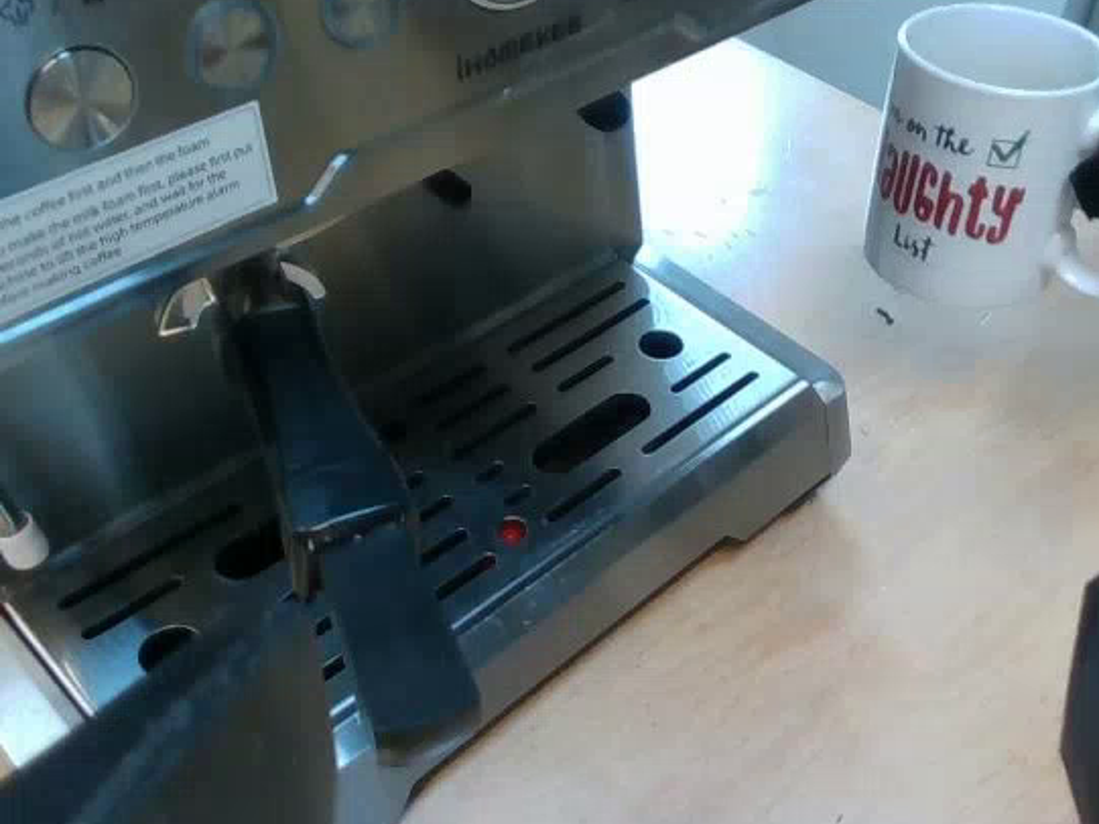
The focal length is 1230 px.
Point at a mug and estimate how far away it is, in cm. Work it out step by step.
Pixel: (976, 153)
Opposite edges: (1013, 301), (1057, 17)
Apparent span = sqrt((1057 - 1013)^2 + (301 - 17)^2) = 287 px
Real span: about 11.3 cm
Depth = focal length * real span / apparent span = 1230 * 11.3 / 287 = 48.4 cm
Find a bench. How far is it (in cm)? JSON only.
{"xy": [976, 559], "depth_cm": 51.3}
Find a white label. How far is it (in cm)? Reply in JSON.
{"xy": [133, 224], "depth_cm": 24.1}
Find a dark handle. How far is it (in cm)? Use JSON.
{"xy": [336, 498], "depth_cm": 25.4}
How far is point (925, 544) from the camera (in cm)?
51.7
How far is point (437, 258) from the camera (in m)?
0.472
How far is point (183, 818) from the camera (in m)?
0.088
